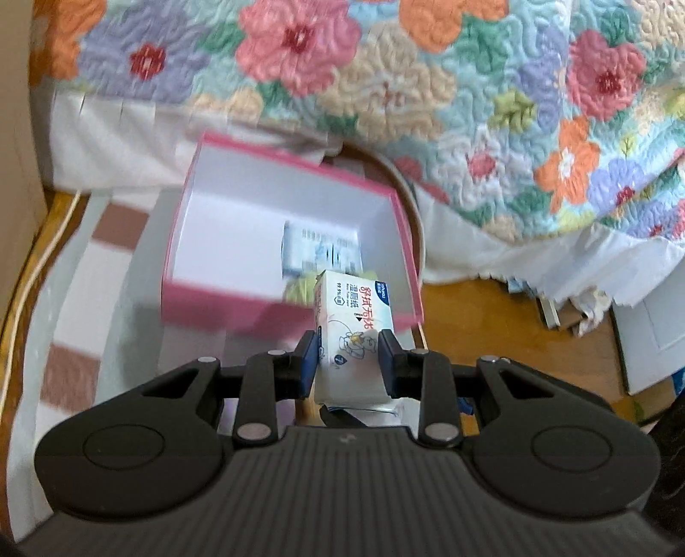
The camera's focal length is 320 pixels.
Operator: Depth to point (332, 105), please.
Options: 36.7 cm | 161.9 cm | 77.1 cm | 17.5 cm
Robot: 36.7 cm
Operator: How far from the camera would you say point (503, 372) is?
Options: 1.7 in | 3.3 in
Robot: 3.3 in
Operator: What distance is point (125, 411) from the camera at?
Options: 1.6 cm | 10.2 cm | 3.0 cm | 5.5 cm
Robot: 5.5 cm
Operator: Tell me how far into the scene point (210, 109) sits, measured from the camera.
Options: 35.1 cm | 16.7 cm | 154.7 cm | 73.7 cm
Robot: 35.1 cm
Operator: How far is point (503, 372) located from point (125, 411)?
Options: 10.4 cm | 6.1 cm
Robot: 10.4 cm
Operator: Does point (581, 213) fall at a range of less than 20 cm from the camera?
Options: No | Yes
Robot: No
